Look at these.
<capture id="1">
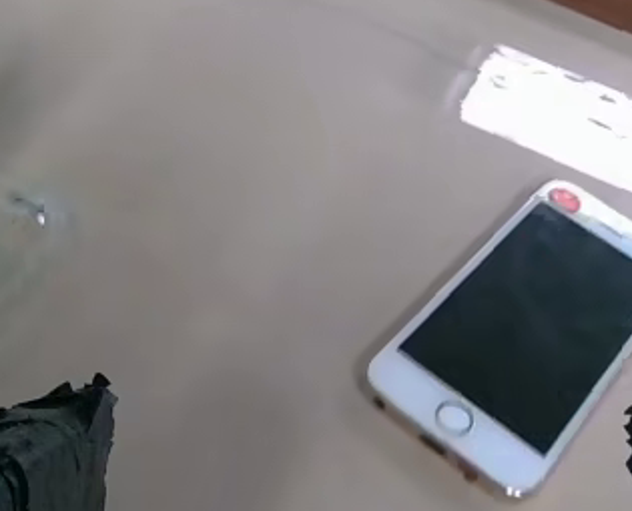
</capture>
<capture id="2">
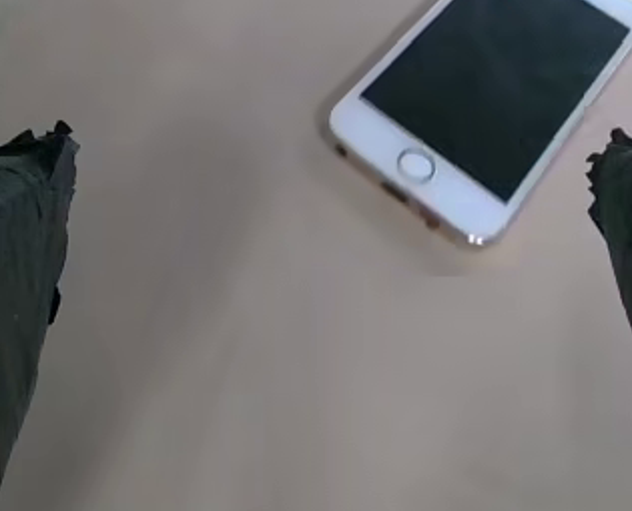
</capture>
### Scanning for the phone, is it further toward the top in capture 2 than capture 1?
Yes.

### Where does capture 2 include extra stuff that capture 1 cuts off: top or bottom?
Bottom.

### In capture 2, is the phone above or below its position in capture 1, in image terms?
Above.

